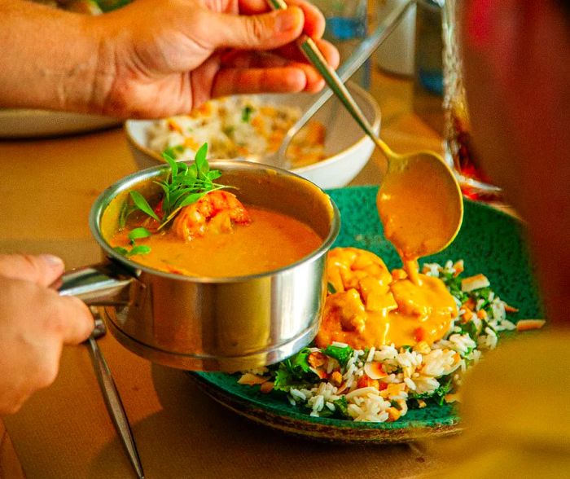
1. What's the range from the camera to the shrimp near (354, 297)? Use a full sentence.
Judging by eye, the shrimp near (354, 297) is 0.658 m from the camera.
2. What's the range from the camera to the green herb garnish near (172, 197)? Use a full sentence.
Judging by eye, the green herb garnish near (172, 197) is 0.634 m from the camera.
3. What's the range from the camera to the stainless steel pot near (206, 300)? Use a full sentence.
Judging by eye, the stainless steel pot near (206, 300) is 0.554 m from the camera.
4. What's the range from the camera to the green ceramic plate near (365, 230)? Use a full sentence.
Judging by eye, the green ceramic plate near (365, 230) is 0.778 m from the camera.
5. What's the range from the camera to the food on plate near (383, 355)? Use a full sentence.
Judging by eye, the food on plate near (383, 355) is 0.632 m from the camera.
